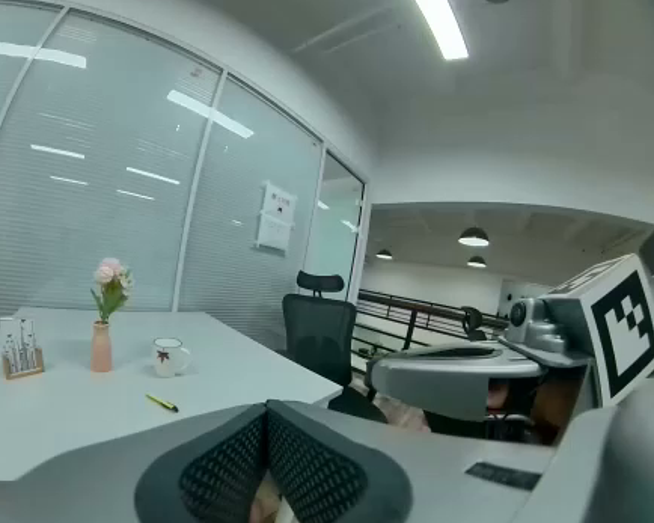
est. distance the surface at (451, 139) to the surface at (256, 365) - 3.18m
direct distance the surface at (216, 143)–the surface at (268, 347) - 1.59m
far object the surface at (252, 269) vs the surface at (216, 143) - The surface at (252, 269)
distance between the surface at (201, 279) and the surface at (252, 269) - 0.41m
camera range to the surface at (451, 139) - 2.59m
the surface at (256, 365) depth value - 0.70m
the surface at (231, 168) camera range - 1.37m
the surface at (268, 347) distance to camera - 1.77m
